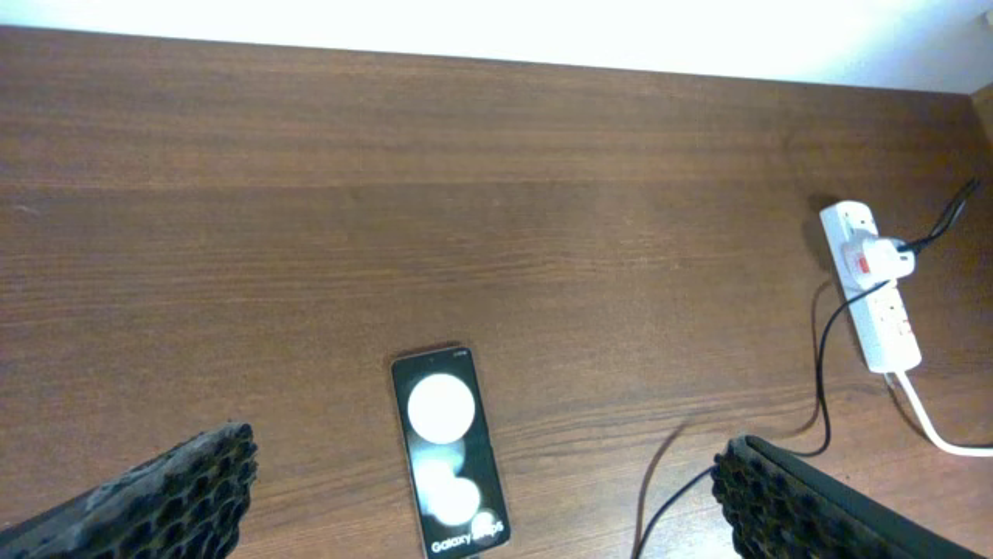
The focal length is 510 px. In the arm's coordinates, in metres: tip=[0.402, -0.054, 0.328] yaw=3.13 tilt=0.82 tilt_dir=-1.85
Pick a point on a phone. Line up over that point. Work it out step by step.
Phone: at (460, 505)
Spot straight below the gripper: (376, 453)
Gap right in the picture ~ 0.070 m
Gap up in the picture ~ -0.039 m
Picture right, in the arm's axes = (cos(yaw), sin(yaw)) = (cos(3.13), sin(3.13)) = (-1.000, 0.012)
Picture up, in the arm's axes = (-sin(yaw), cos(yaw)) = (-0.012, -1.000)
Move = gap right * picture right + gap up * picture up = 0.070 * (-1.000, 0.012) + (-0.039) * (-0.012, -1.000) = (-0.070, 0.040) m
New position = tip + move = (0.402, -0.054) + (-0.070, 0.040) = (0.332, -0.014) m
Length of the move = sqrt((-0.070)**2 + 0.040**2) = 0.081 m
Lined up before the move (within 0.02 m)? 0.081 >= 0.02, so no
